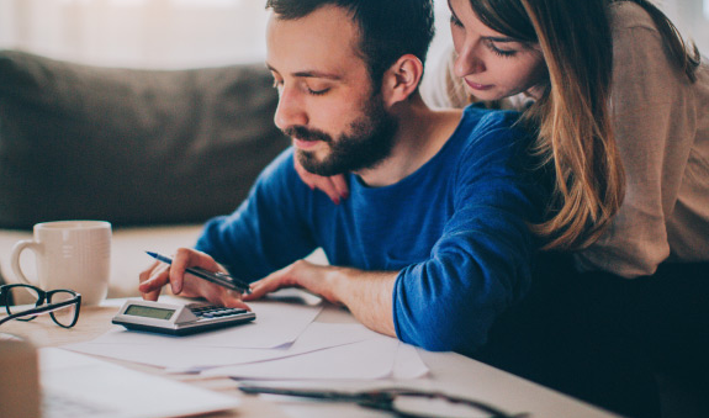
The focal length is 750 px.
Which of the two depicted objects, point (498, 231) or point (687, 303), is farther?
point (687, 303)

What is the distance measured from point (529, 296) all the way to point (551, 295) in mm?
39

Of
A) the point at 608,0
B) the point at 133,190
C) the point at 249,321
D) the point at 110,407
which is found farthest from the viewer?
the point at 133,190

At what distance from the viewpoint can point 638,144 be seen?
1098mm

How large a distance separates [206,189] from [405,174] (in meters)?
1.13

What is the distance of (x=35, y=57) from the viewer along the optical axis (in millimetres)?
2109

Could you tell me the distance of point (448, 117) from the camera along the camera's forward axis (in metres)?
1.24

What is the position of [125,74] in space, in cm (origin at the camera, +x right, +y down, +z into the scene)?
(-70, -41, 226)

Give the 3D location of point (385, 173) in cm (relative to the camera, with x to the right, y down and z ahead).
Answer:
(5, -6, 125)

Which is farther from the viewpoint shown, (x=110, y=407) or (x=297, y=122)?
(x=297, y=122)

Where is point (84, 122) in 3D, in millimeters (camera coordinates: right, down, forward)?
(-763, -244, 2102)

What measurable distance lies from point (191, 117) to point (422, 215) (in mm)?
1272

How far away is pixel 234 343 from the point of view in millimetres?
829

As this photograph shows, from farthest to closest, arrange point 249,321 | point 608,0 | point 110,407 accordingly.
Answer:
point 608,0
point 249,321
point 110,407

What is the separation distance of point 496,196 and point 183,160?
4.65 ft

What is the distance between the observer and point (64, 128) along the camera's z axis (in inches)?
81.5

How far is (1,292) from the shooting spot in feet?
3.30

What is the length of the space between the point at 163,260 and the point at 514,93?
0.62 meters

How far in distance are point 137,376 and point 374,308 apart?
0.34 metres

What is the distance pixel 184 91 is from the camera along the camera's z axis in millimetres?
2306

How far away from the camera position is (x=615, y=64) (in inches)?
43.1

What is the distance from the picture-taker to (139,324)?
0.88 m

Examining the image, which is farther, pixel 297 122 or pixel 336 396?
pixel 297 122
